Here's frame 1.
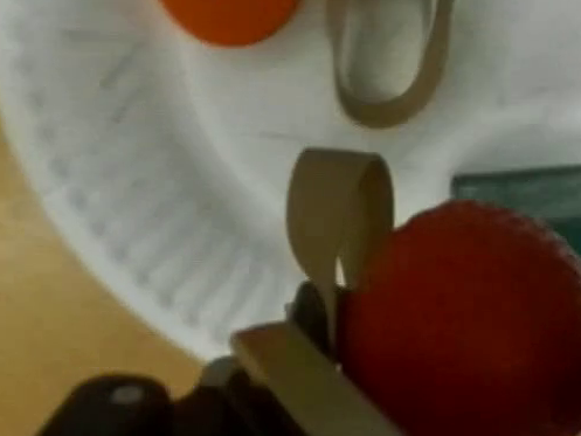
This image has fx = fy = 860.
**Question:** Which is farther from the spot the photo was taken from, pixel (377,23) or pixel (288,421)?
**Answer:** pixel (377,23)

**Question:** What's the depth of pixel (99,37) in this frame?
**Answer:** 221 mm

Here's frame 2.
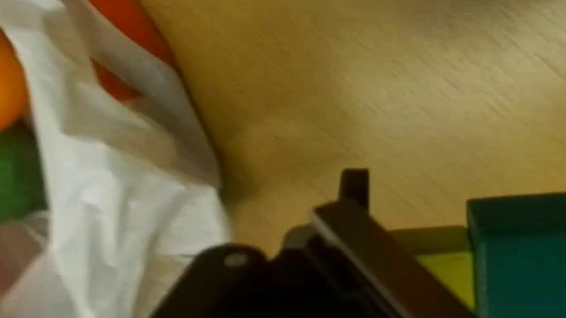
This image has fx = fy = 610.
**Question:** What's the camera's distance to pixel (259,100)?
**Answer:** 364 mm

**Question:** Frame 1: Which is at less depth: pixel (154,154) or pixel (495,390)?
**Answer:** pixel (495,390)

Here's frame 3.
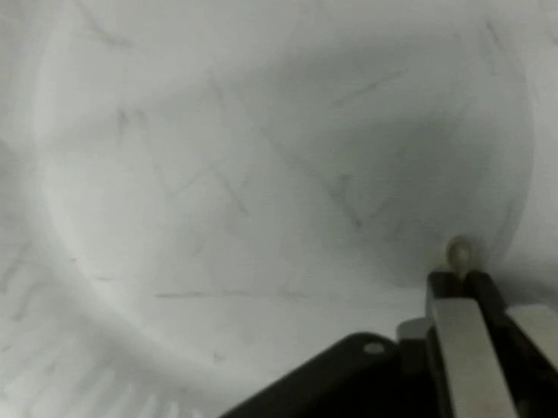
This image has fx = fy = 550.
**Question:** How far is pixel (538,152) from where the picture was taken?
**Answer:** 153 mm

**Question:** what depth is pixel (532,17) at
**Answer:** 145 mm

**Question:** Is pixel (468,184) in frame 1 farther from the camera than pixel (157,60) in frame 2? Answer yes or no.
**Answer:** no

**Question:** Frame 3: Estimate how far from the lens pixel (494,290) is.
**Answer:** 148 mm

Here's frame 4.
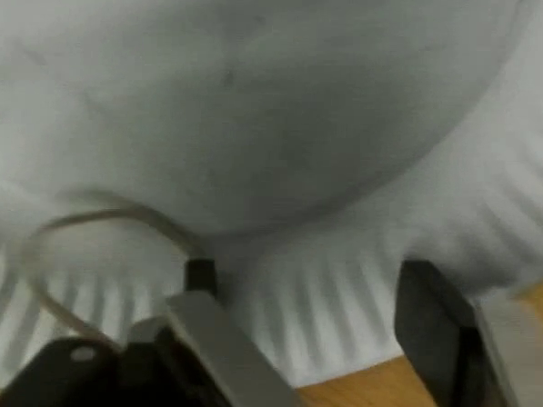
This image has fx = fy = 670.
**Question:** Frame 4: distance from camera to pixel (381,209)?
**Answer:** 171 mm

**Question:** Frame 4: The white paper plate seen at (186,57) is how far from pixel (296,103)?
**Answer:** 28 mm

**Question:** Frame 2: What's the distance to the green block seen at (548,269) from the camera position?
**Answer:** 133 mm

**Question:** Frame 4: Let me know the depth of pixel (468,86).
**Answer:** 165 mm

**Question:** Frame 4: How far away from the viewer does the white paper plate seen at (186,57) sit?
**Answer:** 154 mm

